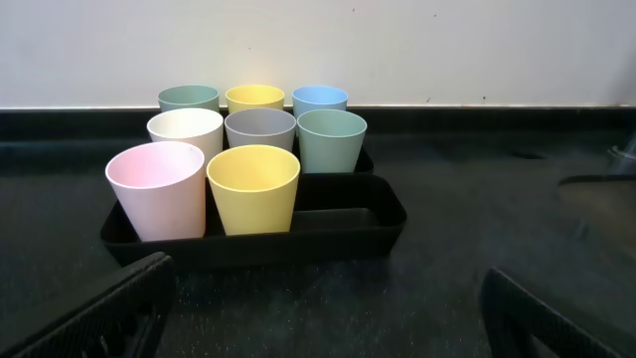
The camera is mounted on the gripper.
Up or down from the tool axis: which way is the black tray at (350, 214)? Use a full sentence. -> In the tool frame, the vertical direction toward the black tray at (350, 214) is down.
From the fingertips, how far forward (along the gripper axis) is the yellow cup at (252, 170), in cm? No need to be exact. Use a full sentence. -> The approach-axis offset between the TCP and the yellow cup at (252, 170) is 20 cm.
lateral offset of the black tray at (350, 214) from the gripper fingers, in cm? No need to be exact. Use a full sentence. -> The left/right displacement of the black tray at (350, 214) relative to the tool tip is 3 cm right.
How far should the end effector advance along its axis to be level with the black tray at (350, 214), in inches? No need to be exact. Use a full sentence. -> The remaining forward travel before the fingers are even with the black tray at (350, 214) is 9 in.
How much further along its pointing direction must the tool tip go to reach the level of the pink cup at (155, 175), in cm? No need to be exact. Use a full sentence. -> Depth-wise, along the approach, the pink cup at (155, 175) lies in front of the fingers by 18 cm.
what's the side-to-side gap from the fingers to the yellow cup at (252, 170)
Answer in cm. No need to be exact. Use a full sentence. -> Lining my fingers up with the yellow cup at (252, 170) takes a sideways move of 7 cm left.
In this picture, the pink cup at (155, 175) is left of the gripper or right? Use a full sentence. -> From the hand's current position, the pink cup at (155, 175) is to the left.
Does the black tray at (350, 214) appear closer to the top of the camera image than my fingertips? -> Yes.
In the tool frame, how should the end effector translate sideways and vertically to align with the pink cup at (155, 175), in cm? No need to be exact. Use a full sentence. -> Aligning the claw with the pink cup at (155, 175) in the gripper frame takes 15 cm left and 5 cm down.
